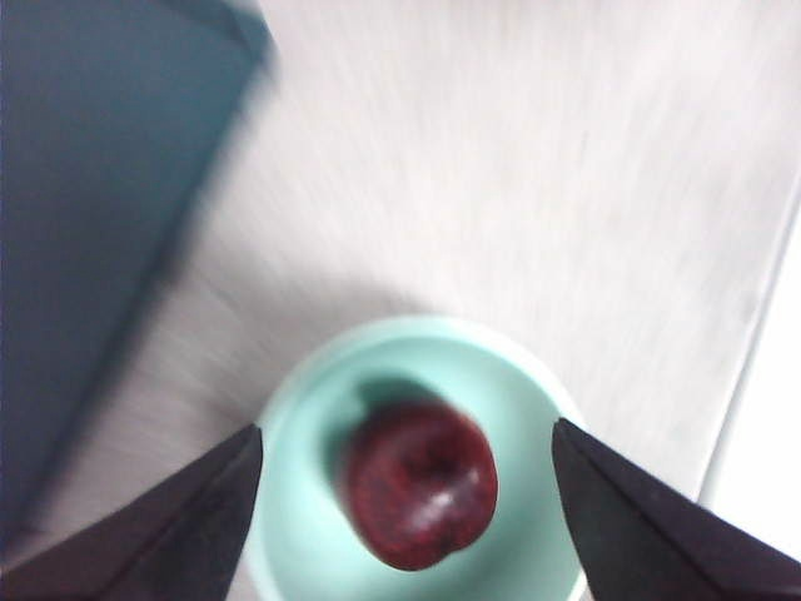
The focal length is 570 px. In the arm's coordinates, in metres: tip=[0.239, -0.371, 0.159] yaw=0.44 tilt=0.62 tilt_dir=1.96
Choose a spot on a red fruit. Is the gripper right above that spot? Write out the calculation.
Red fruit: pixel (418, 478)
Going straight down, the gripper lands at: (406, 442)
Error right in the image ≈ 0.004 m
Error up in the image ≈ -0.012 m
Image right, in the arm's axes = (cos(yaw), sin(yaw)) = (cos(0.44), sin(0.44)) = (0.905, 0.426)
Image up, in the arm's axes = (-sin(yaw), cos(yaw)) = (-0.426, 0.905)
Move = error right × image right + error up × image up = 0.004 × (0.905, 0.426) + (-0.012) × (-0.426, 0.905) = (0.009, -0.009) m
New position = tip + move = (0.239, -0.371) + (0.009, -0.009) = (0.248, -0.380) m
Distance to move = √(0.009² + (-0.009)²) = 0.013 m
Lined up (within 0.02 m)? 0.013 < 0.02, so yes
